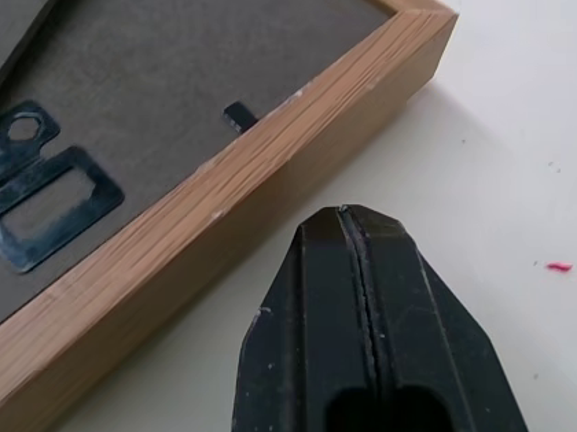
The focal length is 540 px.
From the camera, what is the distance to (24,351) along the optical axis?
82 mm

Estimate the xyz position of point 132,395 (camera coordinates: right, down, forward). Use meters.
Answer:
(-0.029, 0.033, 0.103)

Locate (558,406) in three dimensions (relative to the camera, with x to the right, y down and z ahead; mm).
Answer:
(50, 35, 102)

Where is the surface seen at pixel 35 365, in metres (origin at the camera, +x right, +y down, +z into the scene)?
(-0.037, 0.022, 0.081)

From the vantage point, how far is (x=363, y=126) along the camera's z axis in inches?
4.46

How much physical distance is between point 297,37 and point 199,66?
0.90 inches

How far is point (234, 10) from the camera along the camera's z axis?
0.125 m

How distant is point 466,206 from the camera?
4.81 inches

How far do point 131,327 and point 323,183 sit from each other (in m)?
0.049

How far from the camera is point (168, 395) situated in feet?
0.341

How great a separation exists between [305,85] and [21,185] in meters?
0.056

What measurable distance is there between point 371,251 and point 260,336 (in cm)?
2.0

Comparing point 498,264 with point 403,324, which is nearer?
point 403,324

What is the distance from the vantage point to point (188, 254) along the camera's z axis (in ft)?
0.298

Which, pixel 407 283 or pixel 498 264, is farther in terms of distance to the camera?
pixel 498 264

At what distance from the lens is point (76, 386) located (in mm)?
97

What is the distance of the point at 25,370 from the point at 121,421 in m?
0.026

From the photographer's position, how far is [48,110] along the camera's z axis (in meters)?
0.108

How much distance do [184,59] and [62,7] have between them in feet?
0.107

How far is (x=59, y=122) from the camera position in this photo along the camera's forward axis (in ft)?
0.349

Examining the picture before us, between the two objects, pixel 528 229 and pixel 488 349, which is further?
pixel 528 229
